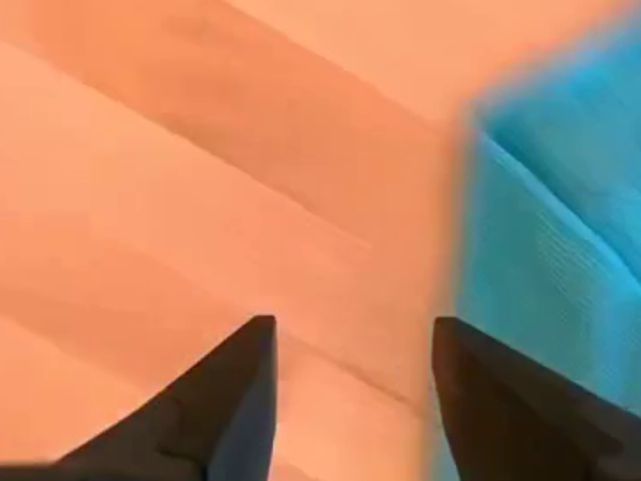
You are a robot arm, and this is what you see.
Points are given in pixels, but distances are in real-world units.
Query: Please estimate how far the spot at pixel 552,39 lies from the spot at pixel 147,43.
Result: around 13.8 cm
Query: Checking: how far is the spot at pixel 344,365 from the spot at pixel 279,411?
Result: around 3.2 cm
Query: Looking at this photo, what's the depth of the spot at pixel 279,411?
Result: around 22.1 cm
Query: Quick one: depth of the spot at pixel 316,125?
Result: around 19.9 cm
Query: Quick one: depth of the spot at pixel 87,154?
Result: around 20.1 cm
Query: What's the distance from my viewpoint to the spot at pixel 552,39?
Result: around 19.4 cm
